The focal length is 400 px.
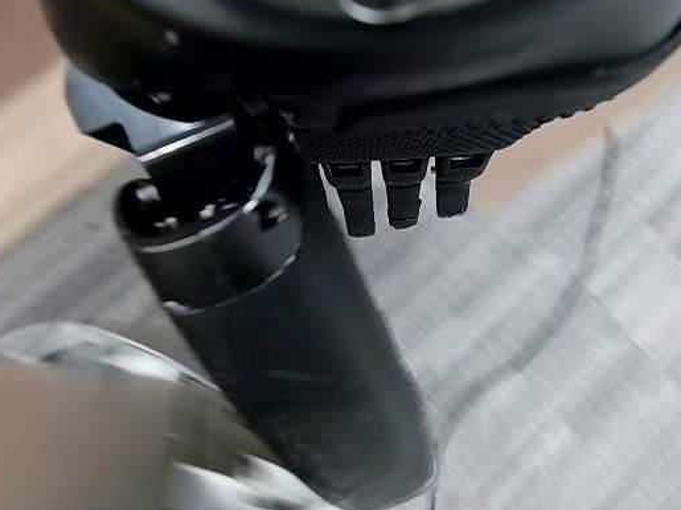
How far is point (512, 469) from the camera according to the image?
0.539 metres

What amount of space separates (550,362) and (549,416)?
7.5 cm

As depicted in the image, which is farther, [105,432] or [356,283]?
[105,432]

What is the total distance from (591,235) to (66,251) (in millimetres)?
751

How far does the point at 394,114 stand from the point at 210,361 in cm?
5.2

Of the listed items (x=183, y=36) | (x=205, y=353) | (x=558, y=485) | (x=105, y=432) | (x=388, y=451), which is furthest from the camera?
(x=558, y=485)

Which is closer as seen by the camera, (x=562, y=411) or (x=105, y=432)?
(x=105, y=432)

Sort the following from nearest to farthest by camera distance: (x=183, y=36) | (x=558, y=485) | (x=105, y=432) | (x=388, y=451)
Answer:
(x=183, y=36)
(x=388, y=451)
(x=105, y=432)
(x=558, y=485)

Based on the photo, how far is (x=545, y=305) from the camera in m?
0.570

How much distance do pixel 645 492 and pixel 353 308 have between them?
70.3cm

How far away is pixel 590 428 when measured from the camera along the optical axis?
549mm

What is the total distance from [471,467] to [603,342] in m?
0.263

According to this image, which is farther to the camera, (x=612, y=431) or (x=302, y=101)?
(x=612, y=431)

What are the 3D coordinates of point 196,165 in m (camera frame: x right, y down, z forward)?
(-0.022, -0.014, 0.062)

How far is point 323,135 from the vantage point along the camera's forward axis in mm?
68

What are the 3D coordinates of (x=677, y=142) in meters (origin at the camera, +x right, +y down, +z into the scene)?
(0.539, -0.181, 0.612)

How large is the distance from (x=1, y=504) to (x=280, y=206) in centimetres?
16.8

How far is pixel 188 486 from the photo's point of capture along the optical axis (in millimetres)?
143

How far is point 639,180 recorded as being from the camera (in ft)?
1.971

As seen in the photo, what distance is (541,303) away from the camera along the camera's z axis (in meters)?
0.571

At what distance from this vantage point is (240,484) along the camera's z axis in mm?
142

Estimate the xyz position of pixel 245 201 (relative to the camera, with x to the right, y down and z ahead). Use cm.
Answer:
(-1.5, -0.8, 6.2)

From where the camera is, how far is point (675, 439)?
0.549 m
